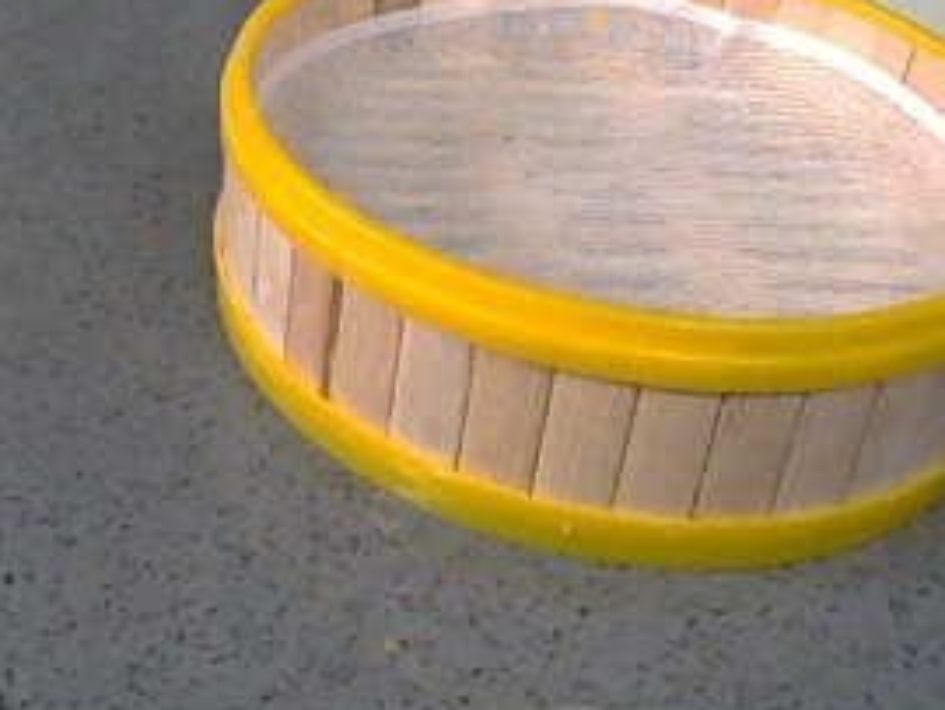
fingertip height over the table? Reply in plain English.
The tool tip's height over the table is 16.0 centimetres.
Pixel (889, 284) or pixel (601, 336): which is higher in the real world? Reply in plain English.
The one that's higher is pixel (601, 336).
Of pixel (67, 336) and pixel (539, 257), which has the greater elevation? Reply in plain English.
The one that's higher is pixel (539, 257).
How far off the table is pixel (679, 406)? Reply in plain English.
Pixel (679, 406) is 4.7 centimetres above the table.
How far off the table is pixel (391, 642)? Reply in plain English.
Measured up from the table, pixel (391, 642) is at 0.0 centimetres.
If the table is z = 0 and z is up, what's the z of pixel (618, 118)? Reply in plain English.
Measured up from the table, pixel (618, 118) is at 3.0 centimetres.
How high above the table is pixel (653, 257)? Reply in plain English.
Relative to the table, the height of pixel (653, 257) is 2.8 centimetres.
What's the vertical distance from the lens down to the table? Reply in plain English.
The lens's height over the table is 23.2 centimetres.
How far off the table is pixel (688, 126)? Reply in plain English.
Pixel (688, 126) is 3.0 centimetres above the table.
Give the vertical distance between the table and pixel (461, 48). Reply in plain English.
Pixel (461, 48) is 3.6 centimetres above the table.
